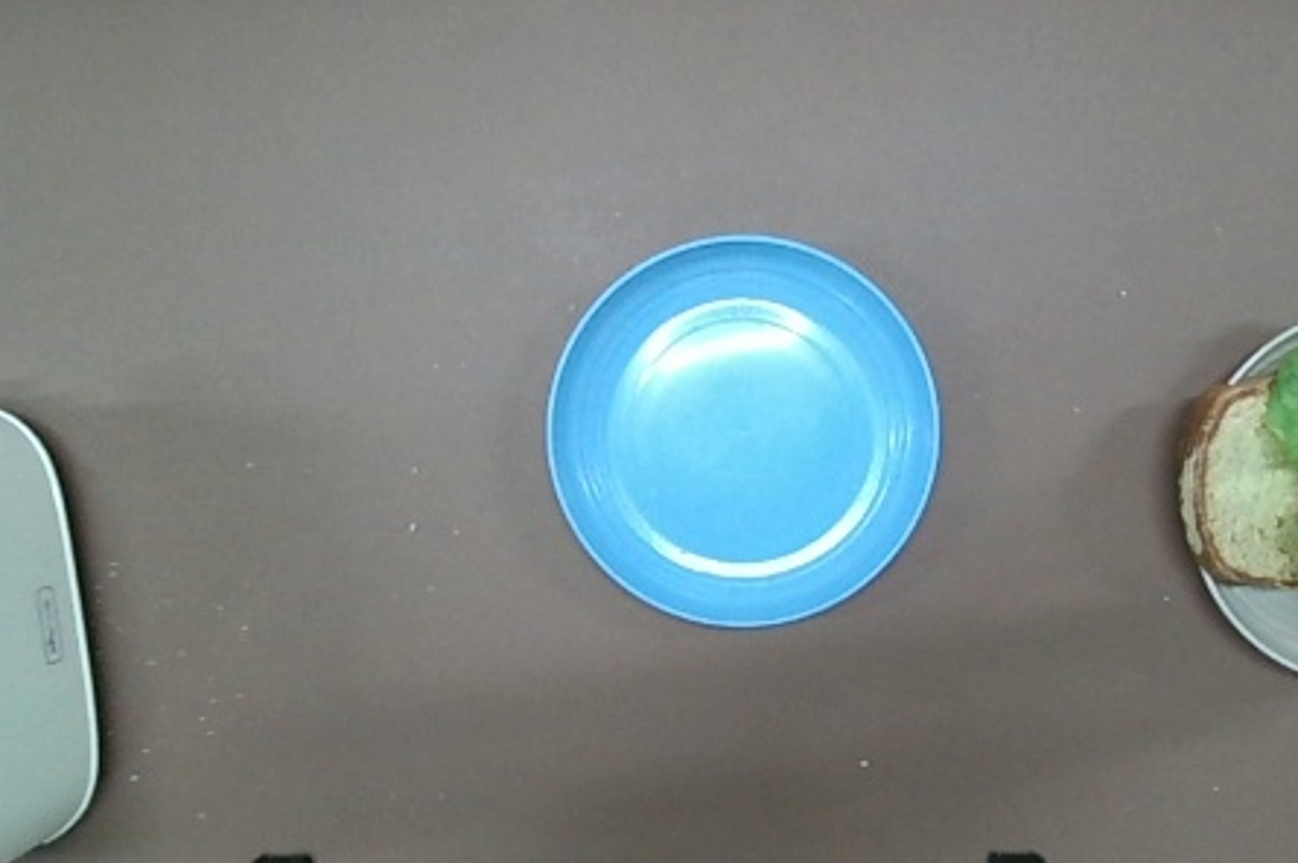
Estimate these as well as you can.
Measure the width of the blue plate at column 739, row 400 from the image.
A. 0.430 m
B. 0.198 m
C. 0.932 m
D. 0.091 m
B
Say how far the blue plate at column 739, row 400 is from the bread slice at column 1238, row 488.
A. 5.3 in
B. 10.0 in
B
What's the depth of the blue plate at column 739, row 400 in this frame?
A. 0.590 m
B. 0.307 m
A
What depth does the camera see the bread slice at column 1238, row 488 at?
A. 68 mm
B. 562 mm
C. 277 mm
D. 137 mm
B
